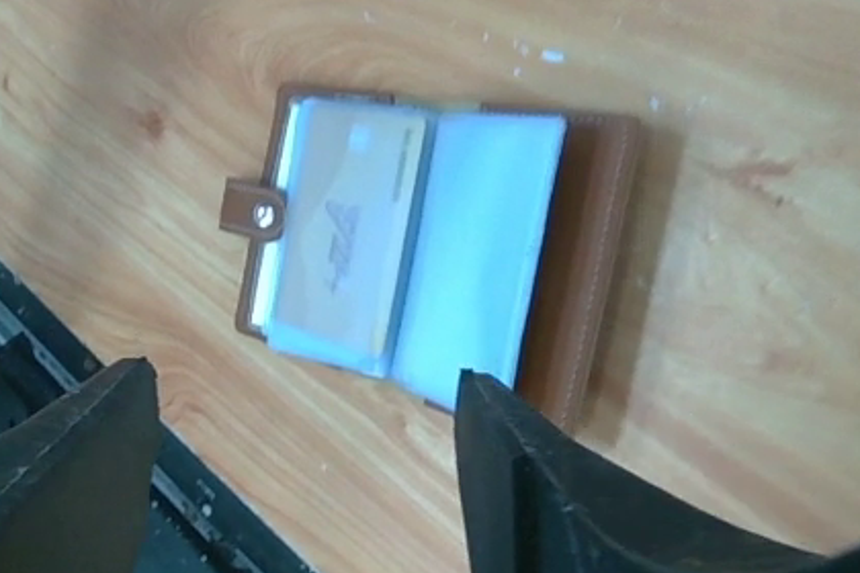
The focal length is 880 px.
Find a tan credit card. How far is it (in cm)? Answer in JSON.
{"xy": [355, 183], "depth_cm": 32.2}
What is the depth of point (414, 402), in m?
0.317
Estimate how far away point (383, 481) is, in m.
0.325
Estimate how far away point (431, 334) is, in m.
0.295
